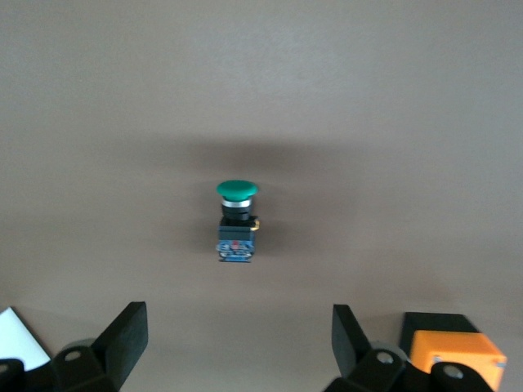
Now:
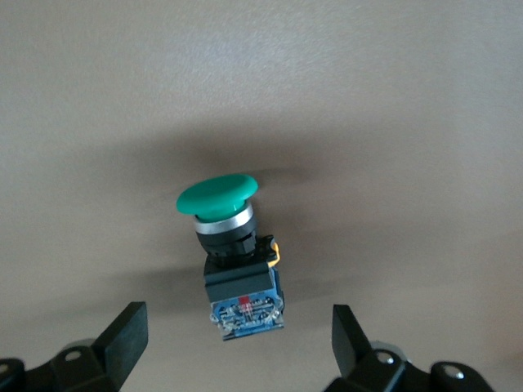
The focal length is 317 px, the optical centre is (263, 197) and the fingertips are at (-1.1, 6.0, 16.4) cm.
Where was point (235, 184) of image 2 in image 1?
[247, 187]
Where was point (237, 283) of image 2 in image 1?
[234, 233]
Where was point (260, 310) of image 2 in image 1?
[241, 250]
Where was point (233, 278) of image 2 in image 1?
[233, 230]
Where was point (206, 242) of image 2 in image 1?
[225, 210]
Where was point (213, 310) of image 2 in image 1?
[218, 244]
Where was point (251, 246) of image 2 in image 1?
[246, 217]
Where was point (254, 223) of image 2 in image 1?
[250, 207]
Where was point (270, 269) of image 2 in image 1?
[251, 231]
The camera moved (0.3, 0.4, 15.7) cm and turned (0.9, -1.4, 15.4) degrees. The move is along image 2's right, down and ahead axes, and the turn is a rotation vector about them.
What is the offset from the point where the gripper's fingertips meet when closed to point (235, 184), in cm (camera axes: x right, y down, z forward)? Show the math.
In image 1: (247, 187)
Lens distortion: small
Corrected for the turn = (247, 187) rotated by (-0.9, 1.4, -15.4) degrees = (253, 195)
Disparity in x = 253 - 235 = 18 px
Pixels from centre = 253 - 263 = -10 px
Depth = (focal length * move right - pixels from centre * move ahead) / disparity = (317 * 0.3 - (-10) * 15.7) / 18 = (95.1 - (-157)) / 18 = 252.1 / 18 = 14.0 cm
Right of the camera = (x - centre x) * depth / focal length = (235 - 263) * 14.0 / 317 = -1.2 cm
Down from the camera = (y - centre y) * depth / focal length = (184 - 197) * 14.0 / 317 = -0.6 cm
From the fingertips = (right, down, depth) - fingertips = (-1.2, -0.6, 14.0) - (-1.1, 6.0, 16.4) = (-0.1, -6.6, -2.4) cm
Is that point where the fingertips would close? no
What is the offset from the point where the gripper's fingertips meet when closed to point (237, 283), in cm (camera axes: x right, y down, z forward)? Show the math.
In image 1: (234, 233)
Lens distortion: small
Corrected for the turn = (234, 233) rotated by (-0.9, 1.4, -15.4) degrees = (253, 243)
Disparity in y = 243 - 283 = -40 px
Pixels from centre = 243 - 197 = 46 px
Depth = (focal length * move down - pixels from centre * move ahead) / disparity = (317 * 0.4 - 46 * 15.7) / (-40) = (126.8 - 722.2) / (-40) = -595.4 / (-40) = 14.9 cm
Right of the camera = (x - centre x) * depth / focal length = (237 - 263) * 14.9 / 317 = -1.2 cm
Down from the camera = (y - centre y) * depth / focal length = (283 - 197) * 14.9 / 317 = 4.0 cm
From the fingertips = (right, down, depth) - fingertips = (-1.2, 4.0, 14.9) - (-1.1, 6.0, 16.4) = (-0.1, -2.0, -1.5) cm
Is that point where the fingertips would close? no
